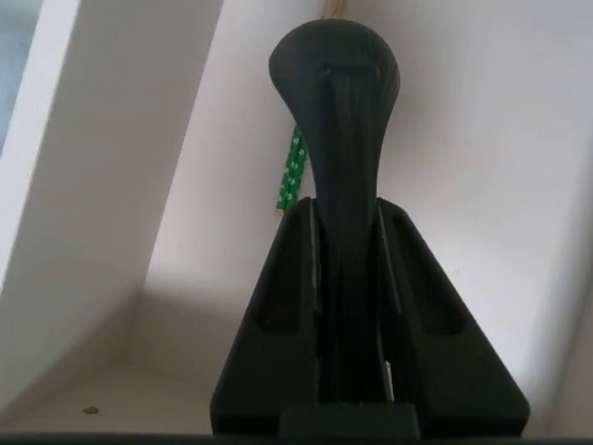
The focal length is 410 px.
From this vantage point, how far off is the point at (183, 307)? 33.9 centimetres
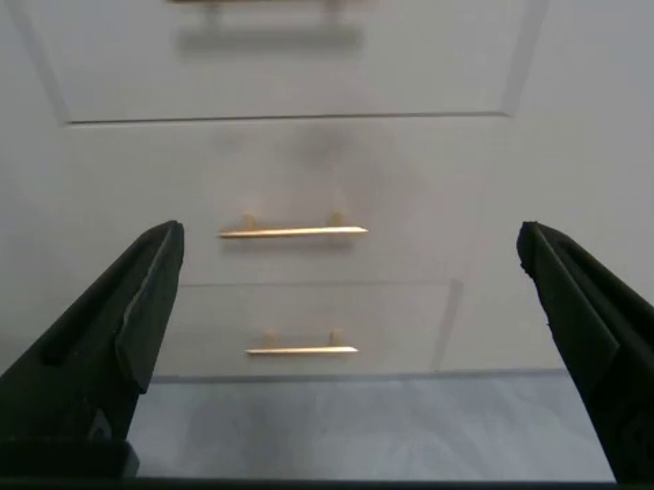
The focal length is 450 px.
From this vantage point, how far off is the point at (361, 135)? 44.1 centimetres
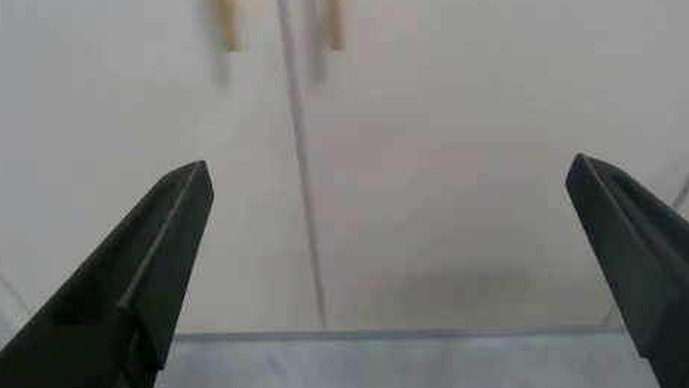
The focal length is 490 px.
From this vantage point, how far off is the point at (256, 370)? 81.4 centimetres
